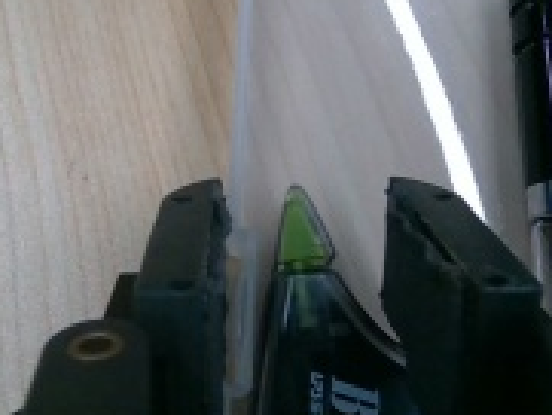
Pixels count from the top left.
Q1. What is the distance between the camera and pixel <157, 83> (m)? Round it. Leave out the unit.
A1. 0.12

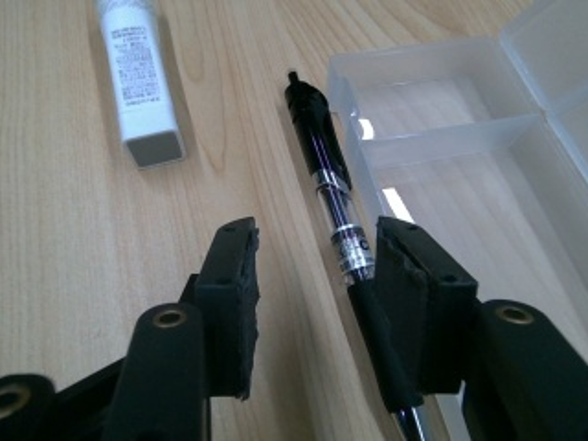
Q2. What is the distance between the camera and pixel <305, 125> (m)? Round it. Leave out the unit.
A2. 0.15

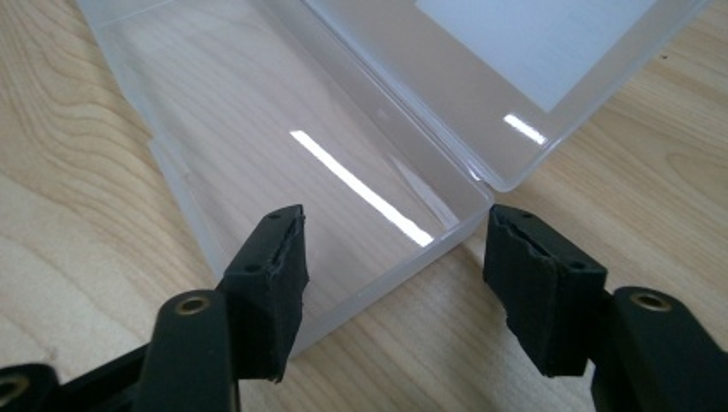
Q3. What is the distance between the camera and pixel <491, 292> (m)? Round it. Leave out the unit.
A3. 0.11

